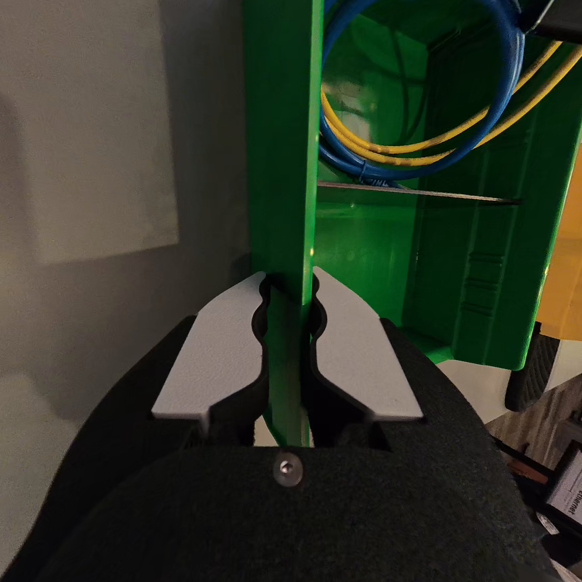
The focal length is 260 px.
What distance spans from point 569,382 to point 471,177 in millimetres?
4376

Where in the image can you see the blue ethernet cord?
(508,92)

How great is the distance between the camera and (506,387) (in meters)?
0.472

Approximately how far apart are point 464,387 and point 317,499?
0.451m

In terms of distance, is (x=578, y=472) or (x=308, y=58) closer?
(x=308, y=58)

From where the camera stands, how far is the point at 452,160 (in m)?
0.164

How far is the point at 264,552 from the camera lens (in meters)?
0.040

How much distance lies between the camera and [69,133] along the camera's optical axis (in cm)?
13.1

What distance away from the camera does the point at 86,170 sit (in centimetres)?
13.7

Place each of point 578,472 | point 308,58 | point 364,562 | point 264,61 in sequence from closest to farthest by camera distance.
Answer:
point 364,562, point 308,58, point 264,61, point 578,472

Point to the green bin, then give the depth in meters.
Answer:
(365,249), 0.227 meters

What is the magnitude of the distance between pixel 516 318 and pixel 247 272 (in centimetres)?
21.7

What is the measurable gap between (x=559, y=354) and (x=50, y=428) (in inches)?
33.67

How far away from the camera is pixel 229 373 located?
0.238 feet

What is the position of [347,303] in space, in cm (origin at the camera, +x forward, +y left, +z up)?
(10.2, -2.3, -0.5)

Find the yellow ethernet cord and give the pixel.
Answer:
(398,150)

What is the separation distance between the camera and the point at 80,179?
0.447 ft

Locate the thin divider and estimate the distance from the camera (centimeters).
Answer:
[415,192], 16.2 centimeters

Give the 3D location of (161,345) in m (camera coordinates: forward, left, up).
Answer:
(0.081, 0.041, -0.017)

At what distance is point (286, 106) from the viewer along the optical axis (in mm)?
105

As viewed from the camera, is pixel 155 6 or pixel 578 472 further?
pixel 578 472
